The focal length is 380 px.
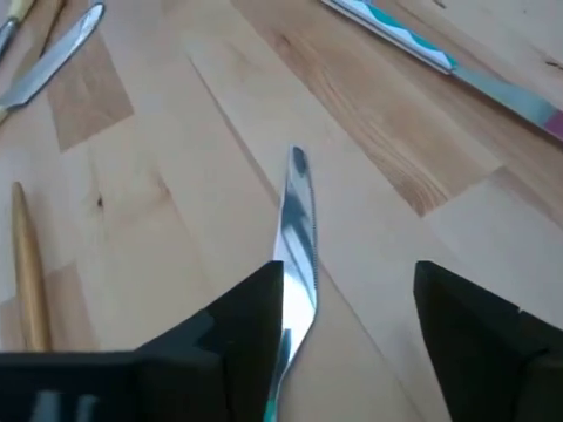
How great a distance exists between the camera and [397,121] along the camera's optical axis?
0.177 metres

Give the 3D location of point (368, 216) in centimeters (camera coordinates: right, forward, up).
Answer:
(3.7, 15.7, -0.2)

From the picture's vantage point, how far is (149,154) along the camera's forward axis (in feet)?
0.681

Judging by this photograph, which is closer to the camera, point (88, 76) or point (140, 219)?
point (140, 219)

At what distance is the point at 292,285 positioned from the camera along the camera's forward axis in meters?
0.150

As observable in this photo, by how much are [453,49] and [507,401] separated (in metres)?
0.183

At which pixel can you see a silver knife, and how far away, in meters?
(294, 239), 0.160 meters

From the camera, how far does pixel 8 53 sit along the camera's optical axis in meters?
0.292

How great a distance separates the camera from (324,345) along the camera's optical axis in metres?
0.136

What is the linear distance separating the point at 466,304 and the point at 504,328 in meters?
0.011

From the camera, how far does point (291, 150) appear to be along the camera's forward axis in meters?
0.184

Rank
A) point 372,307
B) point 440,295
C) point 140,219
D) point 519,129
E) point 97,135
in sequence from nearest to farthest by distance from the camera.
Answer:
1. point 440,295
2. point 372,307
3. point 519,129
4. point 140,219
5. point 97,135

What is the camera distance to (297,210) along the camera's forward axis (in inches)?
6.56

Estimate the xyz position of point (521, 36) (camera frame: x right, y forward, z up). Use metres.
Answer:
(0.124, 0.185, 0.090)

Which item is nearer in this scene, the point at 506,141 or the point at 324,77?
the point at 506,141

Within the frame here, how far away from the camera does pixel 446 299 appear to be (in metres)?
0.082

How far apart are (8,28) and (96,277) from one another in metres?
0.241

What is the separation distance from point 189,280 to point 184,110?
10.2 cm
